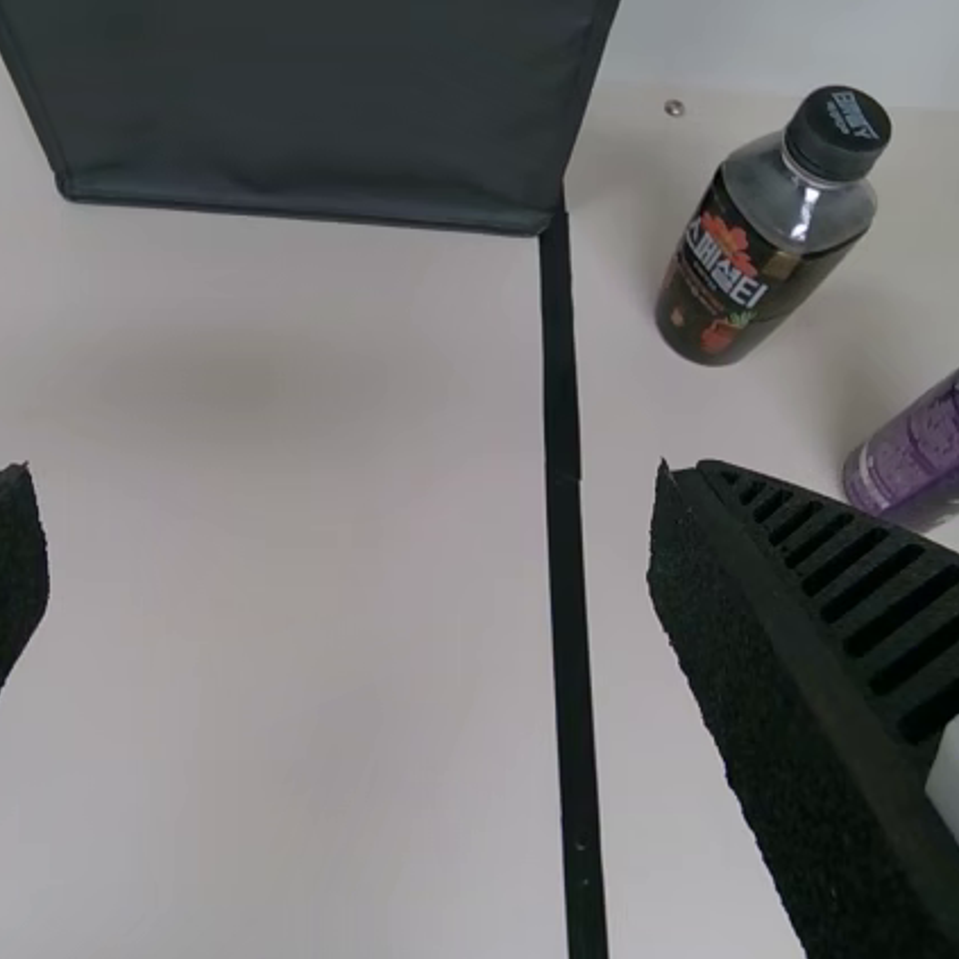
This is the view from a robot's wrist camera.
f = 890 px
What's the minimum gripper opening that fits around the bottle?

Around 7.3 centimeters across.

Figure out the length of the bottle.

Maybe 16.3 centimeters.

